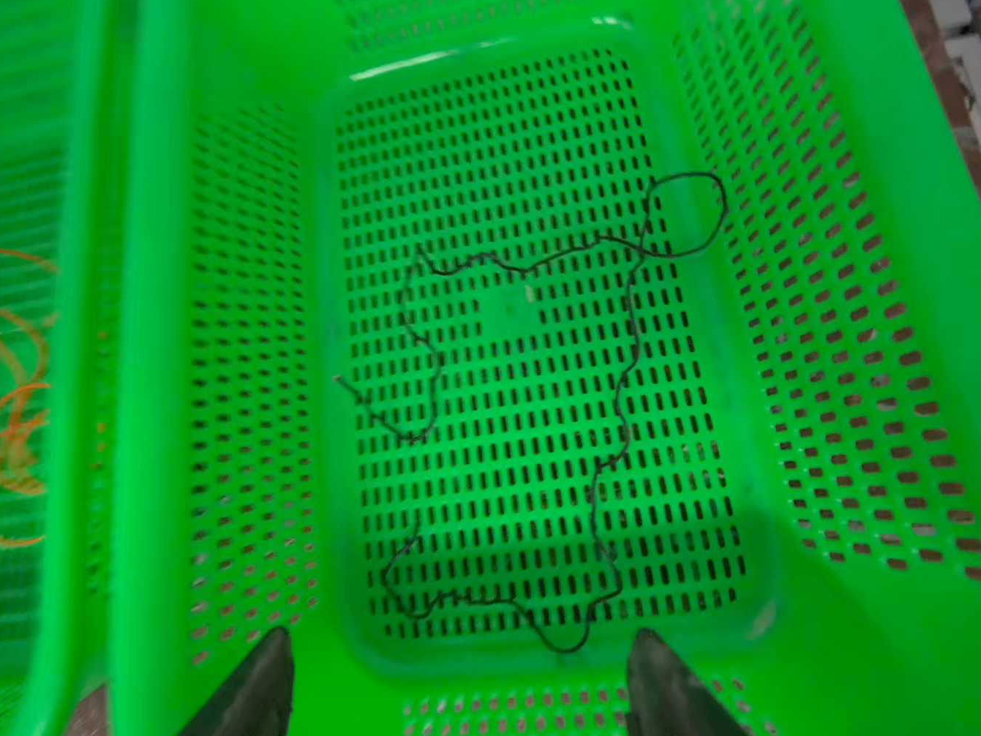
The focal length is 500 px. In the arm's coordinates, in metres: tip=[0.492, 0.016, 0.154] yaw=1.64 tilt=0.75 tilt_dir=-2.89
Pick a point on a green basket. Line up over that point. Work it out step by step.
Green basket: at (450, 91)
Where the gripper would land: (500, 571)
Gap right in the picture ≈ -0.019 m
Gap up in the picture ≈ 0.242 m
Picture right, in the arm's axes = (cos(yaw), sin(yaw)) = (cos(1.64), sin(1.64)) = (-0.069, 0.998)
Picture up, in the arm's axes = (-sin(yaw), cos(yaw)) = (-0.998, -0.069)
Move = gap right * picture right + gap up * picture up = -0.019 * (-0.069, 0.998) + 0.242 * (-0.998, -0.069) = (-0.240, -0.036) m
Goal = tip + move = (0.492, 0.016) + (-0.240, -0.036) = (0.252, -0.020) m
Length of the move = sqrt((-0.240)^2 + (-0.036)^2) = 0.243 m
Lined up before the move (within 0.02 m)? 0.243 >= 0.02, so no
